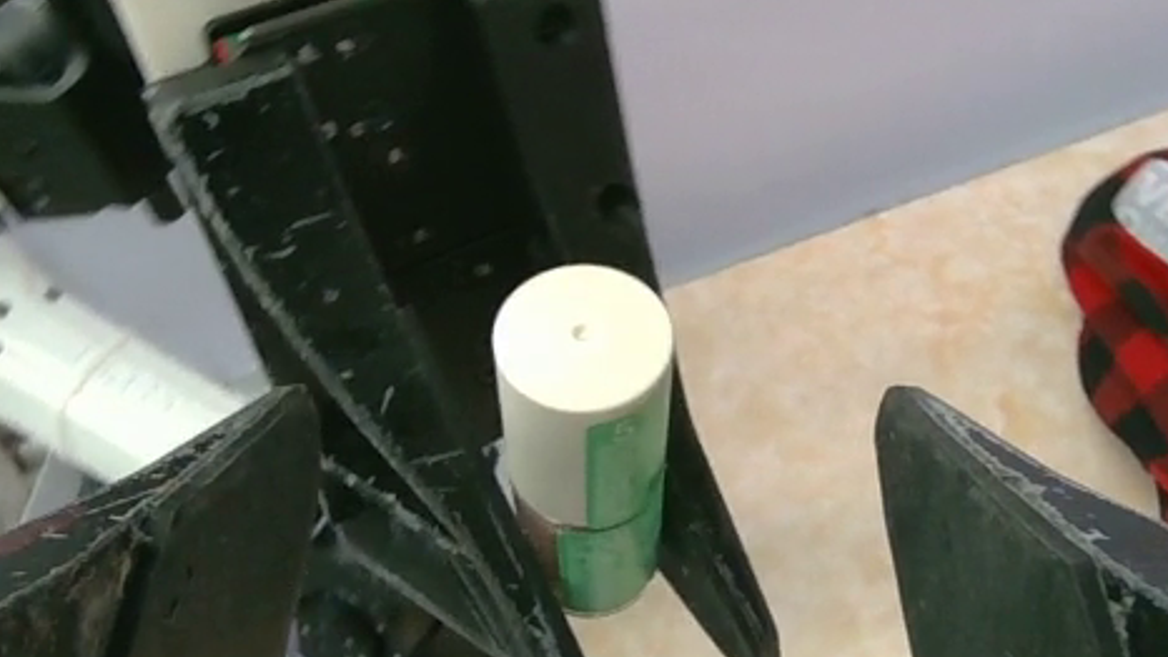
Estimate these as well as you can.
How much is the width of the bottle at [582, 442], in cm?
2.2 cm.
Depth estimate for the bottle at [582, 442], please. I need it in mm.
140 mm.
